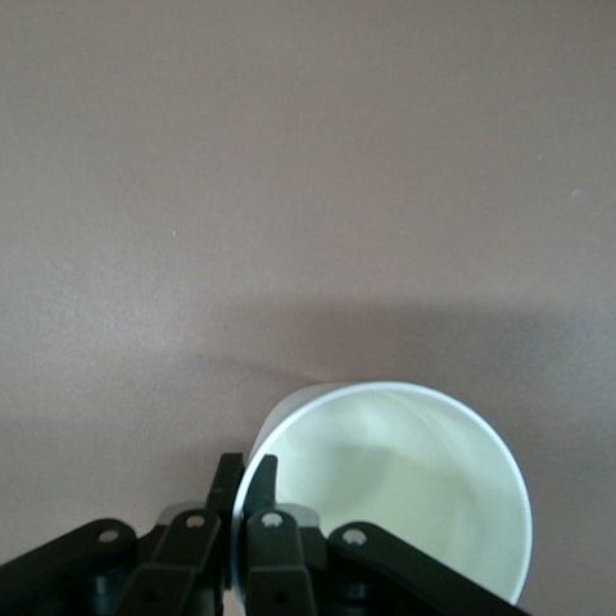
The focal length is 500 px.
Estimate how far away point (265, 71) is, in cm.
22.2
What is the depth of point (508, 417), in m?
0.21
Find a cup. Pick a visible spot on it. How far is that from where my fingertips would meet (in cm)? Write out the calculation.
Where the fingertips would meet: at (246, 501), depth ≈ 16.4 cm
Cup: at (394, 456), depth ≈ 19.4 cm
Forward = object depth - fingertip depth = 19.4 - 16.4 = 3.0 cm
Right of the fingertips ≈ 5.6 cm
Down from the fingertips ≈ -0.7 cm
Total distance = sqrt(forward^2 + right^2 + down^2) = sqrt(3.0^2 + 5.6^2 + (-0.7)^2) = 6.4 cm
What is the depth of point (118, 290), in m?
0.22
